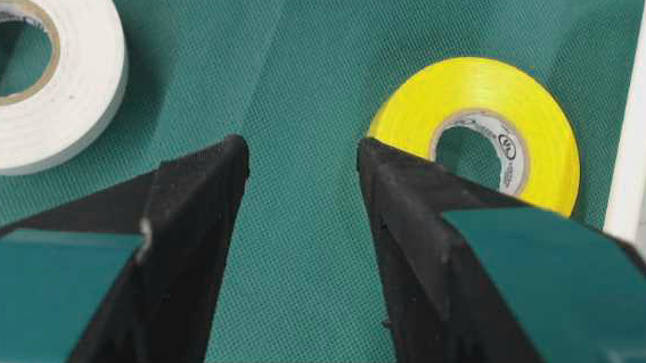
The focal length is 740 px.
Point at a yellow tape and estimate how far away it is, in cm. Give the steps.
Pixel: (487, 97)
Opposite edges: (402, 85), (577, 158)
Size in pixels = sqrt((577 - 402)^2 + (158 - 85)^2) = 190 px
Actual size: about 6.8 cm
Depth = focal length * actual size / size in pixels = 740 * 6.8 / 190 = 26.5 cm
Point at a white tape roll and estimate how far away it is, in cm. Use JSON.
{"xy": [26, 132], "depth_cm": 22.8}
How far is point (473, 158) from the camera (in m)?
0.273
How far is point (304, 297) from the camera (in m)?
0.252
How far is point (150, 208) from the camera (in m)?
0.103
